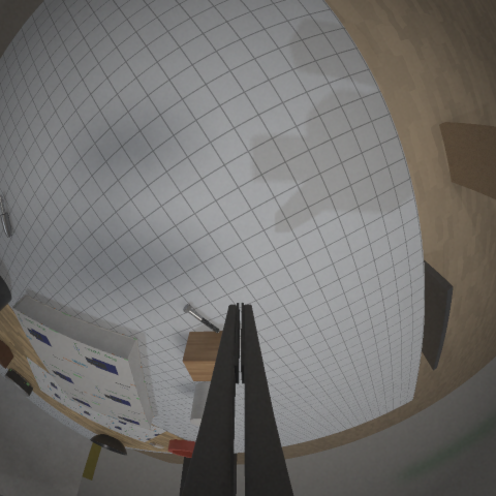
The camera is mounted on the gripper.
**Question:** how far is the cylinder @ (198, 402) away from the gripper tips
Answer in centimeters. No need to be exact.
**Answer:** about 17cm

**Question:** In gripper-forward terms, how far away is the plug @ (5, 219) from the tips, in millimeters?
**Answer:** about 48mm

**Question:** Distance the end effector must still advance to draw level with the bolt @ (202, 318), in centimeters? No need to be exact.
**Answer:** about 5cm

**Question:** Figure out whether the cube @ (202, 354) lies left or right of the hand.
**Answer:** left

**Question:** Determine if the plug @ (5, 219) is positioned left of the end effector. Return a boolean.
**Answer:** true

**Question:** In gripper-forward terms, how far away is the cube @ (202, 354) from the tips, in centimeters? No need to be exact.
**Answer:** about 3cm

